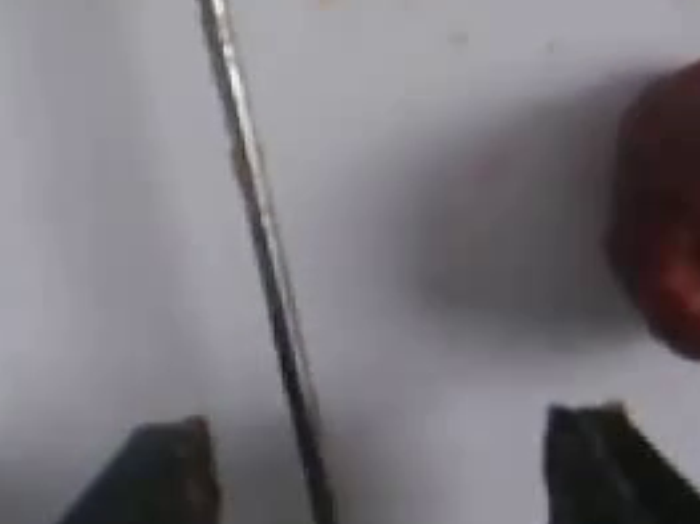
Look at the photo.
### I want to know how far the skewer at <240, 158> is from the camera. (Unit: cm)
12.9 centimeters.

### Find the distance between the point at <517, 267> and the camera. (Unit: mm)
132 millimeters.

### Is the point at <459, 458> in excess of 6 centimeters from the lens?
Yes.

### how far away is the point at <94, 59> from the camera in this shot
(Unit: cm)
12.7 centimeters.

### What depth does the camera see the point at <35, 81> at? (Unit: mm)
127 millimeters.

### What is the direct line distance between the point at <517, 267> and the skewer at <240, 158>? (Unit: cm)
3.0 centimeters.

